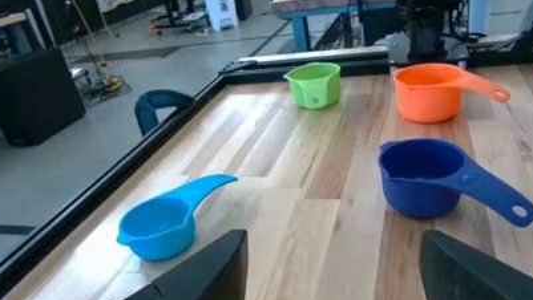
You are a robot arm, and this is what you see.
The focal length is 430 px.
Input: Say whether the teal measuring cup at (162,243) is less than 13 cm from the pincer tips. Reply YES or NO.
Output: NO
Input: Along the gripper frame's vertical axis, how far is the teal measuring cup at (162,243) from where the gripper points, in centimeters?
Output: 12.6 down
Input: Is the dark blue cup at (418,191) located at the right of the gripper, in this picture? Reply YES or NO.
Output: YES
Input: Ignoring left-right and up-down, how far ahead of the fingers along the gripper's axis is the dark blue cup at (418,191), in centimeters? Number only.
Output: 24.1
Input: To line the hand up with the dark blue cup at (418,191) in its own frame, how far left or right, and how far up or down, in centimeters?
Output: 8.8 right, 8.1 down
